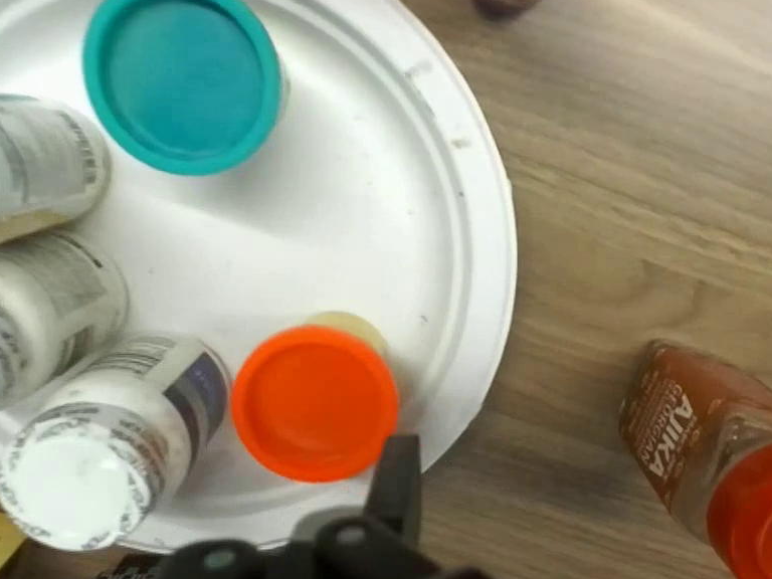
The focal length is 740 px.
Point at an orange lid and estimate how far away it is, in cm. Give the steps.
Pixel: (314, 392)
Endpoints: (279, 474), (349, 334)
Apparent span = √((349 - 279)² + (474 - 334)²) = 157 px
Actual span ≈ 5.0 cm
Distance from the camera = focal length · actual span / apparent span = 740 · 5.0 / 157 = 23.6 cm
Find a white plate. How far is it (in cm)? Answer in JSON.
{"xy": [354, 223], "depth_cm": 26.4}
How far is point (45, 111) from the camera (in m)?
0.222
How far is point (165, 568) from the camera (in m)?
0.106
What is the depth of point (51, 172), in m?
0.211
